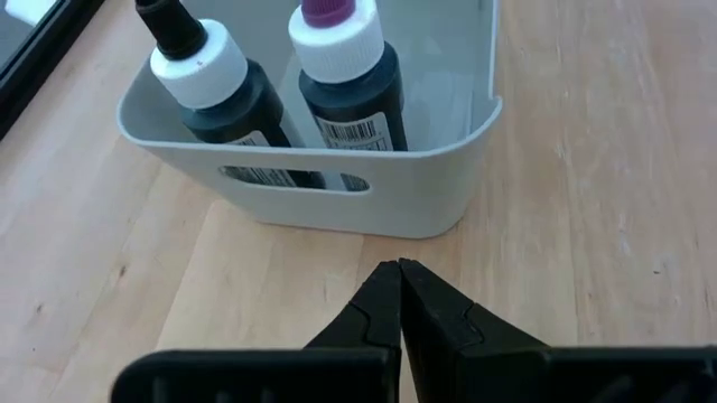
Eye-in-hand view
Estimate the distance between the camera and the spot at pixel 606,266. (Unit: cm) Number only.
15.2
I want to know how far the spot at pixel 666,62 is from the camera. (Unit: cm) Number only.
19.2
How far away does the spot at pixel 268,255 sit from the point where this was shot? (Unit: cm) Number only.
18.6
